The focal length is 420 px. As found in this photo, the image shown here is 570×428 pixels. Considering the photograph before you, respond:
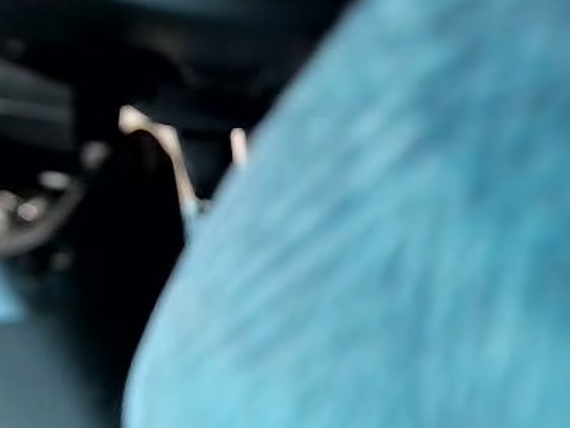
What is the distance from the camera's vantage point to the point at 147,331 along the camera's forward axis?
6.7cm

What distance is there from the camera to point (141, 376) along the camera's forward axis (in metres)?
0.066

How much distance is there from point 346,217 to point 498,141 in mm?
20

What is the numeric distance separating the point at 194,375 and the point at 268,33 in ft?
0.157

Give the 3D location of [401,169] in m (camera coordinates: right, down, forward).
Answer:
(0.015, -0.006, 0.052)

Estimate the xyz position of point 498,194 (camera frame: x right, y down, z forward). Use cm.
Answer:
(2.5, -0.2, 4.7)

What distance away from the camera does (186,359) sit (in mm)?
64

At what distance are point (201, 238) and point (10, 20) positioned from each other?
0.115 feet

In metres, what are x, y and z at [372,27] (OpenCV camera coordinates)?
(0.011, -0.023, 0.053)

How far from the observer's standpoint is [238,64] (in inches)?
2.29

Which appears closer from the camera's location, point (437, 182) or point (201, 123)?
point (437, 182)

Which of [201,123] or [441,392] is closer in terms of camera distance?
[441,392]

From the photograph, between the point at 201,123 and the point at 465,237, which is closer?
the point at 465,237

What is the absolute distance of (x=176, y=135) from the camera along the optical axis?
92 mm

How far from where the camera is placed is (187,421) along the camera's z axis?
0.063m

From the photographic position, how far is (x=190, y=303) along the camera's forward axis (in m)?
0.065

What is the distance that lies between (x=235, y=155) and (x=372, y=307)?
0.192 feet

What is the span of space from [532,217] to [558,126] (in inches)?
0.42

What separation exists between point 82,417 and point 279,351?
1.25 inches

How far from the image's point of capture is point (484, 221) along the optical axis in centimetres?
4.7

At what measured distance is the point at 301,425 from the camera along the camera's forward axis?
5.3 centimetres
